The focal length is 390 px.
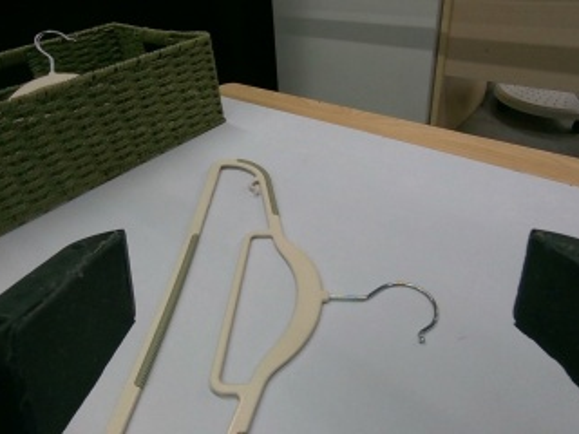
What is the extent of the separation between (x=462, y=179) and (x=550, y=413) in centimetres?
23.5

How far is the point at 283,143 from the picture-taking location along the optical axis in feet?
1.63

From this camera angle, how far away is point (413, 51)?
1.44 m

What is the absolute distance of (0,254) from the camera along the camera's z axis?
374 mm

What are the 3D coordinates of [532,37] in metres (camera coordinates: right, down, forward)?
(0.756, -0.559, 1.215)

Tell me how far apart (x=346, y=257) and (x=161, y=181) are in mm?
243

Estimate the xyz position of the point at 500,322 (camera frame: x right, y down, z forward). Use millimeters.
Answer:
(141, 71, 263)

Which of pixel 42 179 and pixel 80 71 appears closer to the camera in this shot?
pixel 42 179

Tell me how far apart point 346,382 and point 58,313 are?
8.19 inches

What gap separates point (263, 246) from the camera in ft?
1.14

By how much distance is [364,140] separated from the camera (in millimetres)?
485

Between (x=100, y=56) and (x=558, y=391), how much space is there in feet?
2.39

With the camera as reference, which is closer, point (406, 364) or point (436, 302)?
point (406, 364)

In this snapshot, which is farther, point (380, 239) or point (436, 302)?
point (380, 239)

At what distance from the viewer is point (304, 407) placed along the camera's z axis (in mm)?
230

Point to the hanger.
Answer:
(266, 272)

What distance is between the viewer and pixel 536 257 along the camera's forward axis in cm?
7.8

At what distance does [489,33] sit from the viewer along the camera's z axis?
1284mm
